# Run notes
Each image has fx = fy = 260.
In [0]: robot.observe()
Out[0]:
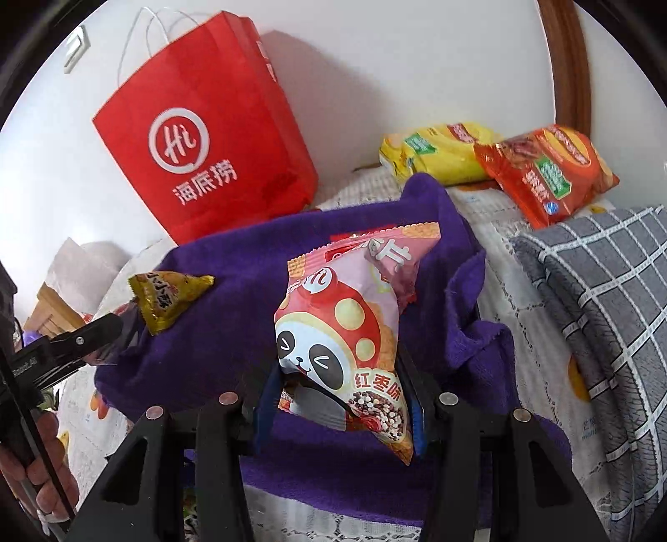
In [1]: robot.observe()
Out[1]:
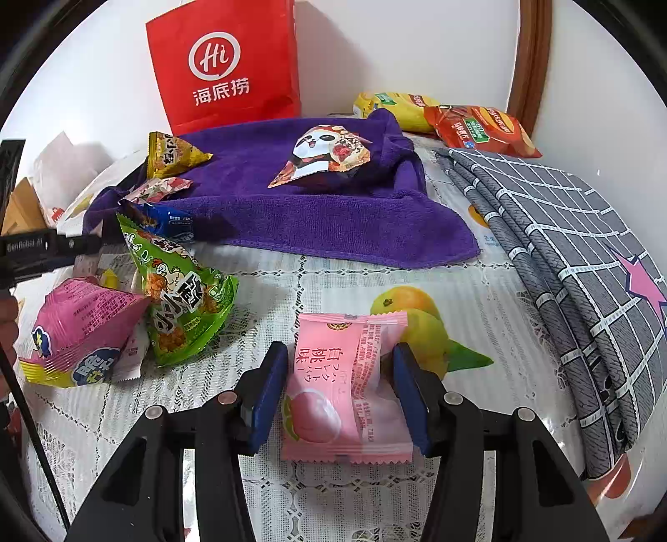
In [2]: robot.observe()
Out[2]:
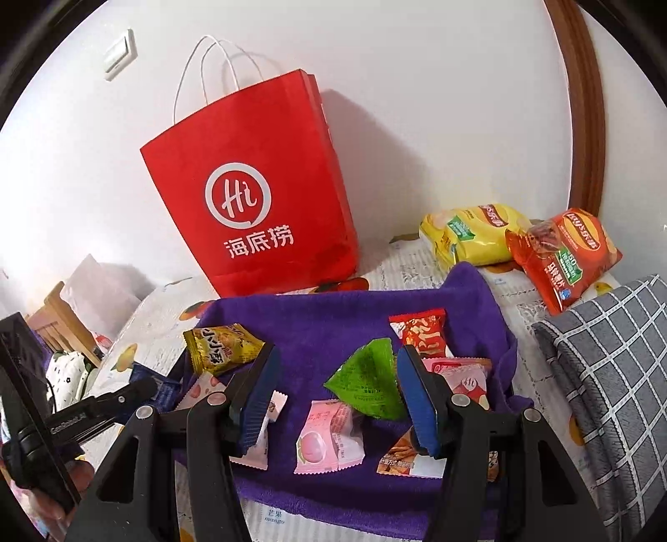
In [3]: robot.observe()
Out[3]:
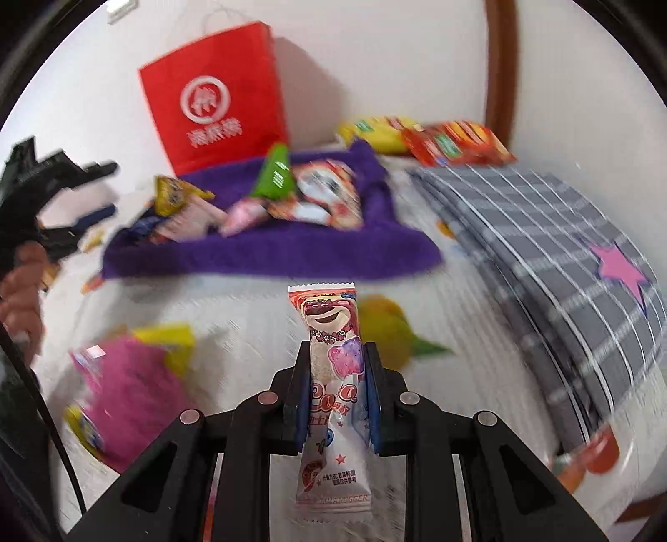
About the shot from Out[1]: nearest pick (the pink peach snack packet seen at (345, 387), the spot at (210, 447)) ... The spot at (210, 447).
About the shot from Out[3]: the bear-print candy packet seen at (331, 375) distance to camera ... 0.10 meters.
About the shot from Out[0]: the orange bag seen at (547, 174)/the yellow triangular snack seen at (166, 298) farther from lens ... The yellow triangular snack.
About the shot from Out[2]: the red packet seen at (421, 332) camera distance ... 0.22 meters.
